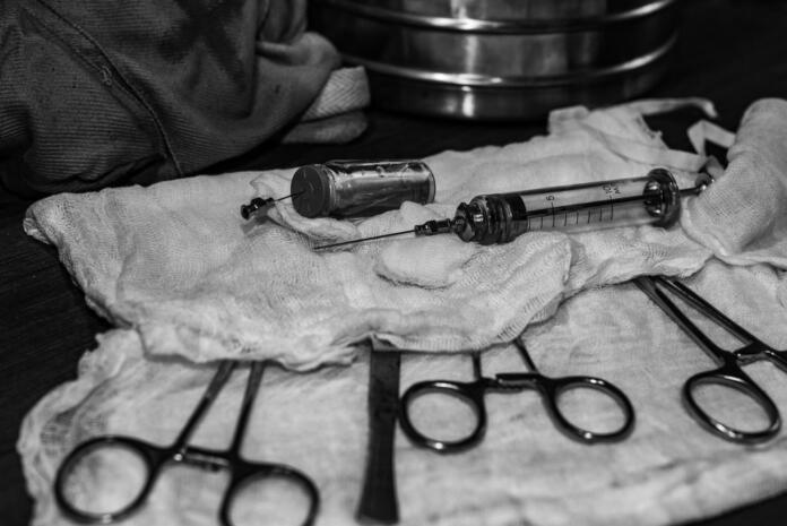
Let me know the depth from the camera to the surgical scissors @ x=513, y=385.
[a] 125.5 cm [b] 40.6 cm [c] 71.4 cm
[b]
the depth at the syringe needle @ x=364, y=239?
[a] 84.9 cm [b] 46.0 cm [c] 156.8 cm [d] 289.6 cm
[b]
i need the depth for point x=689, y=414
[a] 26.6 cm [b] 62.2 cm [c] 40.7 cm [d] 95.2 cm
[c]
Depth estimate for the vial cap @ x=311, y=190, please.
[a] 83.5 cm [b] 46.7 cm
[b]
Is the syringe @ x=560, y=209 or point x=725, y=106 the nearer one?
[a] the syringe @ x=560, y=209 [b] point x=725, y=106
[a]
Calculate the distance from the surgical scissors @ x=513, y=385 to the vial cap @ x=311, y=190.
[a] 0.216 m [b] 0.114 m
[b]
